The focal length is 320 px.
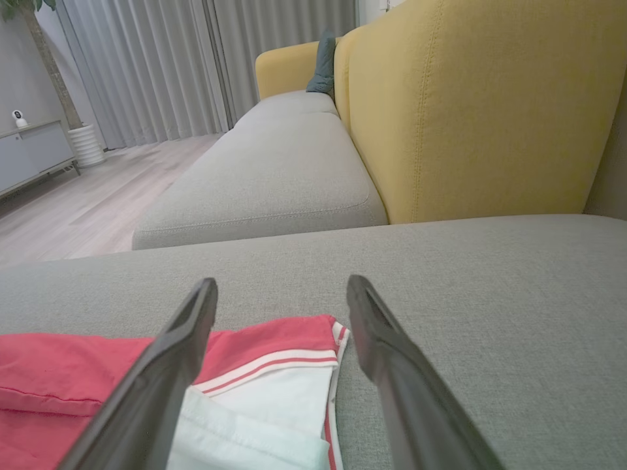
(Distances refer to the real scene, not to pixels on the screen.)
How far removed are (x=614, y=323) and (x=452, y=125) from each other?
1.116ft

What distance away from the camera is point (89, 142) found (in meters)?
2.970

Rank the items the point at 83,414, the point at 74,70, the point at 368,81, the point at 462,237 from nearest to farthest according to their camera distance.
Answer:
the point at 83,414 < the point at 462,237 < the point at 368,81 < the point at 74,70

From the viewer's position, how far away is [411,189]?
0.590 meters

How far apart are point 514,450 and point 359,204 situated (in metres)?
0.507

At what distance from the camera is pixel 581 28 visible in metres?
0.455

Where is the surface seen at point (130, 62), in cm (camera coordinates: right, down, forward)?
(-195.0, -185.8, 334.9)

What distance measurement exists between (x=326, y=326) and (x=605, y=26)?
1.773ft

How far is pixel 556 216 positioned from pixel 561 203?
0.115 metres

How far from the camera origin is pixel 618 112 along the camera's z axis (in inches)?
20.22

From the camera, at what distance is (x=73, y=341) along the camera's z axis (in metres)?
0.260

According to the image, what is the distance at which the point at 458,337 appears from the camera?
0.268m

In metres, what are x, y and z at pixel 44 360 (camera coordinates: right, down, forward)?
(-0.239, 0.111, 0.249)

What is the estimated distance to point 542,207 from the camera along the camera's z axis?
568mm

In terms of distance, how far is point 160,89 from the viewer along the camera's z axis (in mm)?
3483

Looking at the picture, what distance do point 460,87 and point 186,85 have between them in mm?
3662

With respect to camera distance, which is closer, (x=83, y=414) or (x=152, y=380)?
(x=152, y=380)

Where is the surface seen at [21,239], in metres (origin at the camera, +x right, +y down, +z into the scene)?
(-1.622, 0.015, 1.593)

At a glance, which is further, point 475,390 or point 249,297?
point 249,297

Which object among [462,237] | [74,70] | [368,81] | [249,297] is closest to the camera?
[249,297]

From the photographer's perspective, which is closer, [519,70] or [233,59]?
[519,70]

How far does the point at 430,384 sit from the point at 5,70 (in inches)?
149.39

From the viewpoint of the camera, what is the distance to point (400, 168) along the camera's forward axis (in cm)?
60.4
